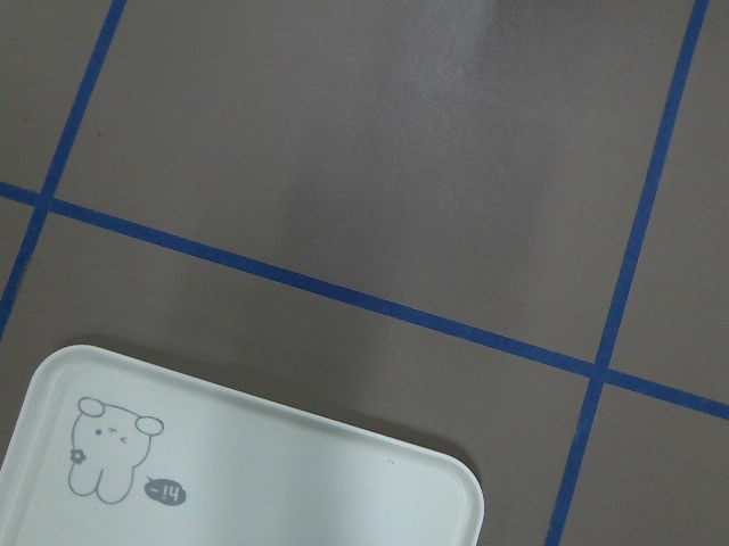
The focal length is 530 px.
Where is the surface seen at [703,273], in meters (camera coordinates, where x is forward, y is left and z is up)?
(0.367, -0.237, -0.002)

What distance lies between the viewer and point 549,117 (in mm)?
374

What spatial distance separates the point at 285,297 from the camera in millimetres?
364

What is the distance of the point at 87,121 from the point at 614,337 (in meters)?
0.400

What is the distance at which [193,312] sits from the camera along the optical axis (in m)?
0.363

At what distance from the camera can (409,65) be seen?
37.7 cm

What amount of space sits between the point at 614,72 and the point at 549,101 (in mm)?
53

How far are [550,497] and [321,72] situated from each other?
33.6 centimetres

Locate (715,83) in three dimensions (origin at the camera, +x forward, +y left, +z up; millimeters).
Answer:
(377, -253, 136)

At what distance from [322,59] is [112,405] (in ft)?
0.924

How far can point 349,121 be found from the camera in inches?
14.71

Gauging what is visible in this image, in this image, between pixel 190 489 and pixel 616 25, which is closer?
pixel 190 489

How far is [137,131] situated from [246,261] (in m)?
0.122

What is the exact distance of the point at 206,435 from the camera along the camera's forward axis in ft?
1.160

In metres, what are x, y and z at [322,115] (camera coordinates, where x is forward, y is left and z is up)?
(0.374, 0.030, 0.111)

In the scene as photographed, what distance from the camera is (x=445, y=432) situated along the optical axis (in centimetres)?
35.8

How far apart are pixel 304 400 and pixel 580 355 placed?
0.192 metres

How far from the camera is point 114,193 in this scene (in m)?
0.369

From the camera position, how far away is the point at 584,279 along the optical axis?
366 millimetres

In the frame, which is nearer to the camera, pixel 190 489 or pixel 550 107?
pixel 190 489
